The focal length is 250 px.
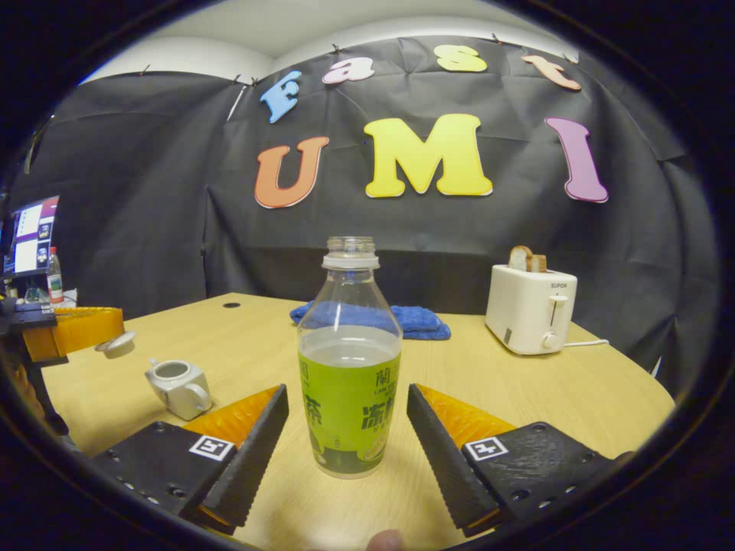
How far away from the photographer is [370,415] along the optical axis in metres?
0.123

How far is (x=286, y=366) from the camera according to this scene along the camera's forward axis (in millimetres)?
342

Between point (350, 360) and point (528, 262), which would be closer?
point (350, 360)

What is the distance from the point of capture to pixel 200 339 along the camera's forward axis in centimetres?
39.8

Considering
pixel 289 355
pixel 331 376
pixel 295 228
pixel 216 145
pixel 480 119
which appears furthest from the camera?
pixel 216 145

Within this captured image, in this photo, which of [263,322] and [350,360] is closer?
[350,360]

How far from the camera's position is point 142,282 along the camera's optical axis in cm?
68.7

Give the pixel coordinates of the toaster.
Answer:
(531, 308)

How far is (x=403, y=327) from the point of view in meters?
0.504

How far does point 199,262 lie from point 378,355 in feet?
4.037

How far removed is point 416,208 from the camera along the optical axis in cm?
65.6

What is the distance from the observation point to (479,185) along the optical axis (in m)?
0.575

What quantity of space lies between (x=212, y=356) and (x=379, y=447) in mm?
339

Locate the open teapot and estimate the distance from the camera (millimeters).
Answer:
(179,387), 165 millimeters

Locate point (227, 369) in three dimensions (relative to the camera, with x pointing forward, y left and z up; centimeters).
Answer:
(30.3, 21.2, -16.2)

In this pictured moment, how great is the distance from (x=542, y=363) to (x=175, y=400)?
53.8cm

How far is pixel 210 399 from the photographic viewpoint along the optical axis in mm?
189

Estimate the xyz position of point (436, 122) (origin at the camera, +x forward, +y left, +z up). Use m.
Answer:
(0.605, -0.224, 0.542)

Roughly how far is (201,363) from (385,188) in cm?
67.6
